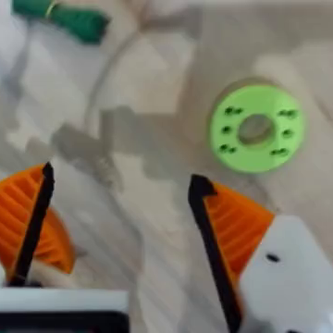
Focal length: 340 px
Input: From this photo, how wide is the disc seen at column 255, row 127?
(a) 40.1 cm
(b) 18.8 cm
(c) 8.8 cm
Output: c
